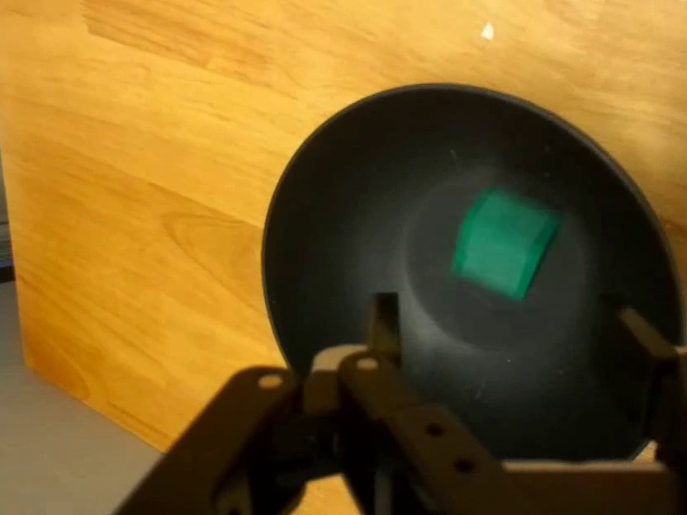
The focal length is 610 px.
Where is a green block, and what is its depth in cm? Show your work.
Position in the image: (509, 227)
Edges: (482, 285), (522, 199)
Size in the image = √((522 − 482)² + (285 − 199)²) = 95 px
Actual size ≈ 4.2 cm
Distance from the camera = focal length × actual size / size in the image = 610 × 4.2 / 95 = 27.0 cm
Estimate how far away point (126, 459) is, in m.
0.506
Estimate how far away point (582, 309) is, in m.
0.264
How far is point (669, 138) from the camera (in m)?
0.234
